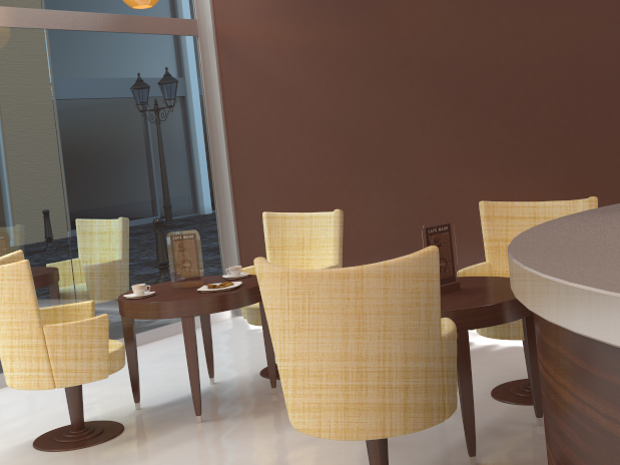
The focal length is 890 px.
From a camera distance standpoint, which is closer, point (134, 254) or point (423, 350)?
point (423, 350)

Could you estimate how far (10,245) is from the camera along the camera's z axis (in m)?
6.32

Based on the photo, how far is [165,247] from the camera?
7.40 meters

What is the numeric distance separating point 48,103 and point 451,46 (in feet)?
9.75

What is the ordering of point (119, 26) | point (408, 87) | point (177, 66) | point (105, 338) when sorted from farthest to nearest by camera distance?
point (177, 66)
point (119, 26)
point (408, 87)
point (105, 338)

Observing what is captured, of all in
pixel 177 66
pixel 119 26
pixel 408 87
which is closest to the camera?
pixel 408 87

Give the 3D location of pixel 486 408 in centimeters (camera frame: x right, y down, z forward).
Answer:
(90, 90, 459)

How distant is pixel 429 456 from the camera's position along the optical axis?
13.1 feet

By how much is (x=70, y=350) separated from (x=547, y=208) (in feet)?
8.73

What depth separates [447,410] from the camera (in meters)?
3.36

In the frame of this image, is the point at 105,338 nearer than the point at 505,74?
Yes

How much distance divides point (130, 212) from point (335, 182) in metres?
1.65

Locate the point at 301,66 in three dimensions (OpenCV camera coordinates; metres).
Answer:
(-0.07, -1.35, 7.18)

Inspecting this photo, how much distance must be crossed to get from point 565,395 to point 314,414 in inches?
58.5

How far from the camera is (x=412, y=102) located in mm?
6519

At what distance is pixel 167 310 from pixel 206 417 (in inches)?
25.7

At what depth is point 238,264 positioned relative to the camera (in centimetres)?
793

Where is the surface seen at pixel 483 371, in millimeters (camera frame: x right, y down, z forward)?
(1028, 820, 5292)

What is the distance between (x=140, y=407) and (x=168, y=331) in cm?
206

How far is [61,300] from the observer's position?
6.63 metres

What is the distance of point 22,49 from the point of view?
21.0ft

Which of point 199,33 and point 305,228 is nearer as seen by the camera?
point 305,228

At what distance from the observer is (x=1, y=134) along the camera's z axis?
627cm
